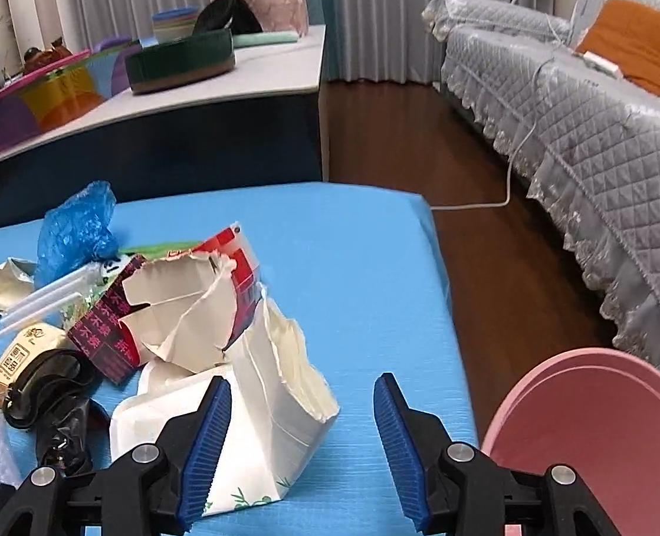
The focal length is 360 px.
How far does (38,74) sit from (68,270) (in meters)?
0.27

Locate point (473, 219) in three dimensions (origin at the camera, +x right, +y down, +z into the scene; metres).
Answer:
(0.369, -0.130, 0.878)

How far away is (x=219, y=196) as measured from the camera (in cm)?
34.4

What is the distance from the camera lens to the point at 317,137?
0.33m

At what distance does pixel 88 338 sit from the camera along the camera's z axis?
0.601 feet

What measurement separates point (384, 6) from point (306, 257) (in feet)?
6.71

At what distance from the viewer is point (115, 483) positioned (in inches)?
2.21

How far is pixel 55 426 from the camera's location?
0.466 feet

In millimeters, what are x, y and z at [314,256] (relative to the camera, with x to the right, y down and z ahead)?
(-12, -9, 273)

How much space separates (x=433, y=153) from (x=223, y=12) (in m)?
0.83

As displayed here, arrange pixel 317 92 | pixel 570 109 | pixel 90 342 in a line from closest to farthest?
pixel 90 342, pixel 317 92, pixel 570 109

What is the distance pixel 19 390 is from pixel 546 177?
949 mm

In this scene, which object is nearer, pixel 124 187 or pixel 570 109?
pixel 124 187

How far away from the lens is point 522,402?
22.4 centimetres

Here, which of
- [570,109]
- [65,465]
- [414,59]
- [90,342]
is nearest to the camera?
[65,465]

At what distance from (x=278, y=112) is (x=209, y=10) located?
552 mm

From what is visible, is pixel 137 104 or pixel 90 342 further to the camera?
pixel 137 104

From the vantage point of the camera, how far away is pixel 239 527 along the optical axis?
5.22 inches

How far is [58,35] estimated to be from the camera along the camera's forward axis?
123.3 cm

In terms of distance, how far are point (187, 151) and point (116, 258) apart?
133 millimetres

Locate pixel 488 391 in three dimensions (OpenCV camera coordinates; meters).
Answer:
(0.257, 0.191, 0.519)

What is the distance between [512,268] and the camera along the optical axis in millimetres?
735

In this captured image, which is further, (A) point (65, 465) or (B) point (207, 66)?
(B) point (207, 66)
